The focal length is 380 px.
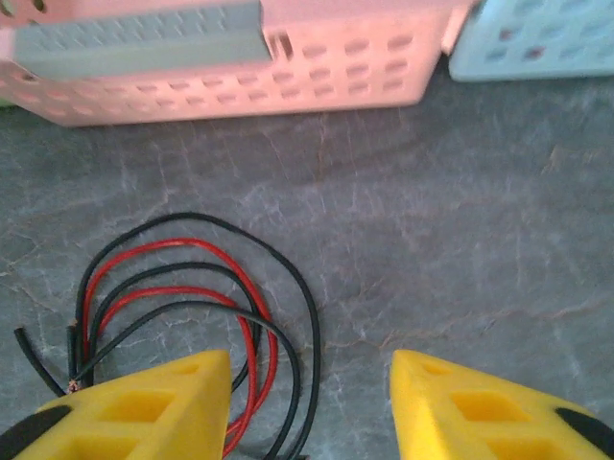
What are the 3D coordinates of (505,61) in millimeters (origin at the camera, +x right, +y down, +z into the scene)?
(83, -70, 158)

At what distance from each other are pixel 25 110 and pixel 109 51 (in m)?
0.144

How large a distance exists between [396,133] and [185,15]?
109 millimetres

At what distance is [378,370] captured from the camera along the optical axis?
166 millimetres

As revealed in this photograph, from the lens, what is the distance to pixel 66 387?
18.3cm

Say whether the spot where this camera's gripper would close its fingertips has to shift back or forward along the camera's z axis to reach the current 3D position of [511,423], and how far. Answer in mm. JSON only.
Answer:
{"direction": "back", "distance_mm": 34}

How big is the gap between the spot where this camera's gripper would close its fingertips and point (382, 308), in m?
0.083

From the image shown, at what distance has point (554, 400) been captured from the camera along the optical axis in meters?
0.067

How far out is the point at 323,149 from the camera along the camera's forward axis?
0.606 ft

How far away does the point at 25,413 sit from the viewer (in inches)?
7.22

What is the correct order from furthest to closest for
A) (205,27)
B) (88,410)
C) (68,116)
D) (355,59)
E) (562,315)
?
(68,116), (562,315), (355,59), (205,27), (88,410)

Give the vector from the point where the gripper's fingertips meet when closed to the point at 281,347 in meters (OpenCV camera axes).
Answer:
(-0.014, 0.020, 0.079)

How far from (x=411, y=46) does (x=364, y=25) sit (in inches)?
1.30

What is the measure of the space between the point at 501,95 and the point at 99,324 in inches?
8.81

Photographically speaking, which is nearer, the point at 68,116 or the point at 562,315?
the point at 562,315

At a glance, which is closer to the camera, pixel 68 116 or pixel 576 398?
pixel 576 398

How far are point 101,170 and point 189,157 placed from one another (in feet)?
0.163

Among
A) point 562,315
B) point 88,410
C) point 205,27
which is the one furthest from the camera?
point 562,315

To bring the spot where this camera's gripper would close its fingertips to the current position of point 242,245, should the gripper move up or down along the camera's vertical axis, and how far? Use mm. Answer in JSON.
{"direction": "up", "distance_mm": 26}

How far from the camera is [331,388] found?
16.7 cm

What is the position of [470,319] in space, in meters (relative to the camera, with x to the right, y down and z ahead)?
(0.070, 0.041, 0.164)

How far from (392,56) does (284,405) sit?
0.152 meters

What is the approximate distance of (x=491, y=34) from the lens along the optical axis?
0.457 feet

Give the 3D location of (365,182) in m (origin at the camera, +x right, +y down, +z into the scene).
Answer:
(0.026, -0.021, 0.179)

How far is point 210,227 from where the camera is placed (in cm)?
18.6

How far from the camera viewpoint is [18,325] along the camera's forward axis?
19.1cm

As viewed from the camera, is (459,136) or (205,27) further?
(459,136)
